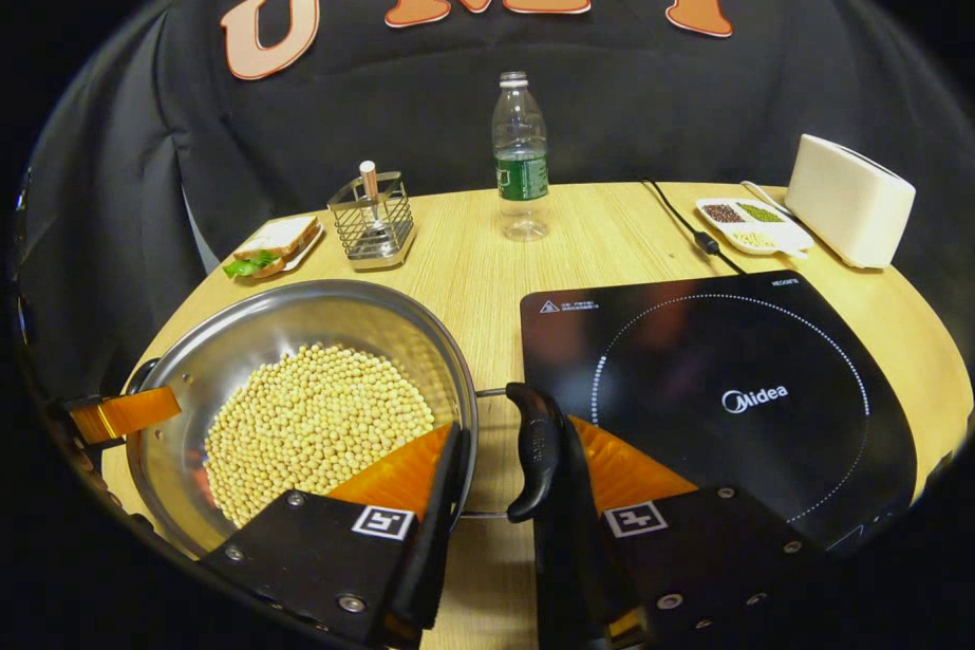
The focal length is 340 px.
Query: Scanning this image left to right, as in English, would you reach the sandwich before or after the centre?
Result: Before
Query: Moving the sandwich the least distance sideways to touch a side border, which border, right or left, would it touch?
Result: Left
